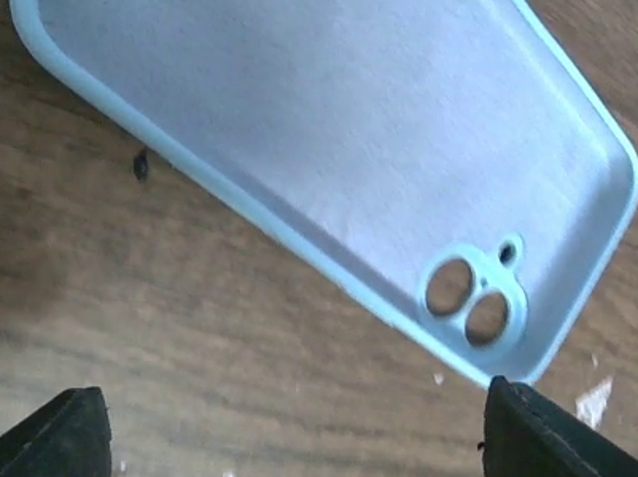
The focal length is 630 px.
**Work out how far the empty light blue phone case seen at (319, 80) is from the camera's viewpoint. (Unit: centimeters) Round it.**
It's roughly 13 centimeters from the lens.

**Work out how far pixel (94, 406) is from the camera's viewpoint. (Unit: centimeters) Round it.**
It's roughly 9 centimeters from the lens.

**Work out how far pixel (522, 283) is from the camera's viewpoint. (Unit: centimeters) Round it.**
It's roughly 17 centimeters from the lens.

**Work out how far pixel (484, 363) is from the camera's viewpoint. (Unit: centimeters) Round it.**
It's roughly 17 centimeters from the lens.

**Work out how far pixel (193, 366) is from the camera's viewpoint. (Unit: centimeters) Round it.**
It's roughly 13 centimeters from the lens.

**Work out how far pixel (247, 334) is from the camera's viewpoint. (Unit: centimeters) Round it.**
It's roughly 14 centimeters from the lens.

